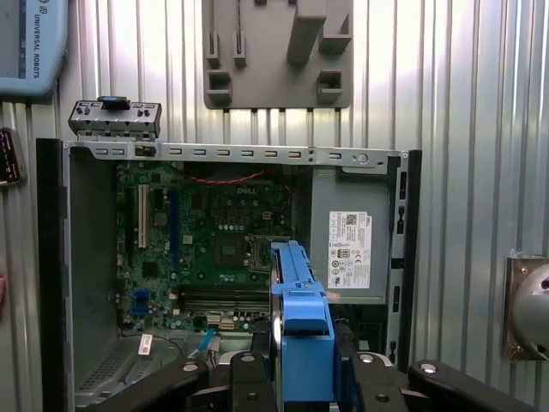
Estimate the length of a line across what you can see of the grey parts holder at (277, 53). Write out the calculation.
Actual span ≈ 20.4 cm
Opposite edges: (204, 54), (352, 54)
Apparent span = 352 - 204 = 148 px
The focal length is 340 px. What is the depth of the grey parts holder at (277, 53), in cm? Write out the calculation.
Depth = focal length · actual span / apparent span = 340 · 20.4 / 148 = 46.9 cm
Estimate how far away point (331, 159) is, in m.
0.316
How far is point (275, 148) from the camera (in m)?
0.313
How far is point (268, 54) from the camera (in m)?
0.470
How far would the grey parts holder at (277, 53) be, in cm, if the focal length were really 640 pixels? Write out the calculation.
Depth = focal length · actual span / apparent span = 640 · 20.4 / 148 = 88.2 cm
